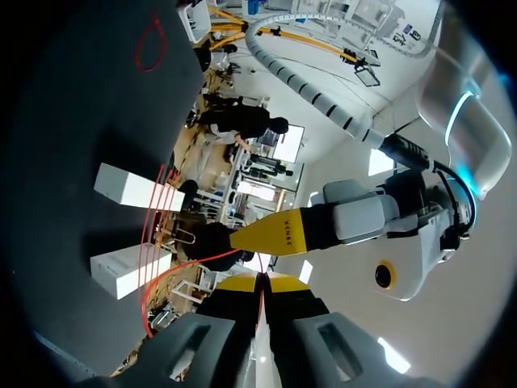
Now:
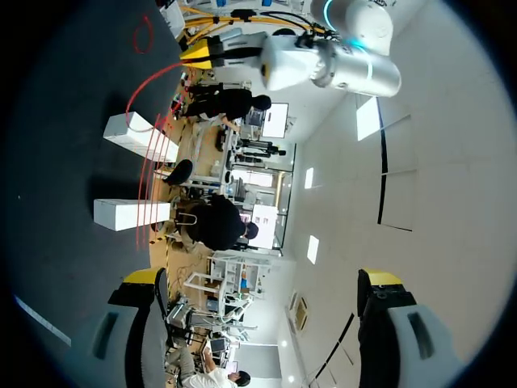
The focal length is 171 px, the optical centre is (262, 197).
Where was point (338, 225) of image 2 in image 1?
[334, 256]
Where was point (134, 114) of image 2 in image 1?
[129, 175]
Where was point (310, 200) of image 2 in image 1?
hidden
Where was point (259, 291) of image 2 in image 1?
hidden
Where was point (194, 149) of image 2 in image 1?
[201, 160]
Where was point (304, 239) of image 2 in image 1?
[297, 262]
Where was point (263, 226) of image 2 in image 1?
hidden
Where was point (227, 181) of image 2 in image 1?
[230, 202]
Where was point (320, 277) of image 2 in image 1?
hidden
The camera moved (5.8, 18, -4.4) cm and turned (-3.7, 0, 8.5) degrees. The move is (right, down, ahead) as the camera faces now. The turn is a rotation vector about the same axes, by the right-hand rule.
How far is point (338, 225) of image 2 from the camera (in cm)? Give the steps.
Same point in image 1: (334, 256)
Lens distortion: too large to triangulate
Depth by eye ≈ 277.7 cm
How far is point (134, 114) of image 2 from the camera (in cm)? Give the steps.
Same point in image 1: (129, 175)
Lens distortion: too large to triangulate
Depth by eye ≈ 28.0 cm
